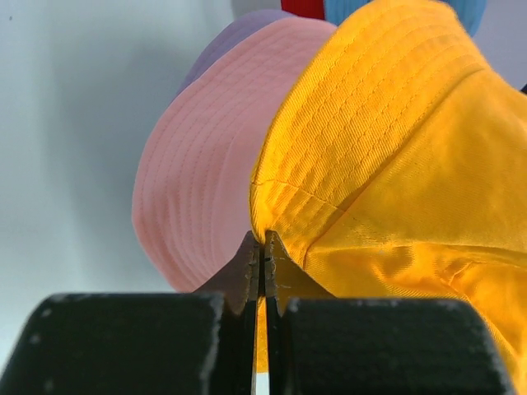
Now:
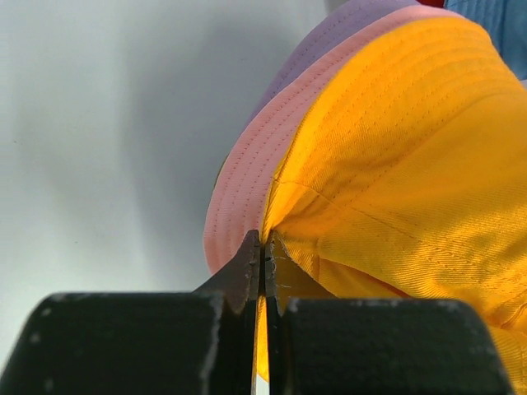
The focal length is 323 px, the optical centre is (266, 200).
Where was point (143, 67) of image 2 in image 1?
[69, 82]
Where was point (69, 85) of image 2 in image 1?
out of view
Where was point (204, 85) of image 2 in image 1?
[129, 98]
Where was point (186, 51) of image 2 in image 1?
[110, 69]
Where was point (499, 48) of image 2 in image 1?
hidden
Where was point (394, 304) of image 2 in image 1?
on the gripper
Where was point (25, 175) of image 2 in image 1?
out of view
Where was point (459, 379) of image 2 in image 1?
on the gripper
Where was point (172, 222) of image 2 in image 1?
[105, 219]
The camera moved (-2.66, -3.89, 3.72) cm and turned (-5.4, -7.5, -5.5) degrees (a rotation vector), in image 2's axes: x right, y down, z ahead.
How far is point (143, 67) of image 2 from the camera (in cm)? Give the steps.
In image 1: (69, 82)
Lens distortion: small
Corrected for the turn = (69, 82) rotated by (5.4, 7.5, 5.5) degrees = (129, 39)
Parallax in y = 39 − 67 = -28 px
Pixels from centre = 39 − 200 = -161 px
Depth = (focal length × move down − pixels from centre × move ahead) ÷ parallax = (323 × (-3.89) − (-161) × 3.72) ÷ (-28) = (-1256.47 − (-598.92)) ÷ (-28) = -657.55 ÷ (-28) = 23.5 cm
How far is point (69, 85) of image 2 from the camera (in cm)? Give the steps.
In image 1: out of view, so can't triangulate
Estimated depth ≈ 20.2 cm
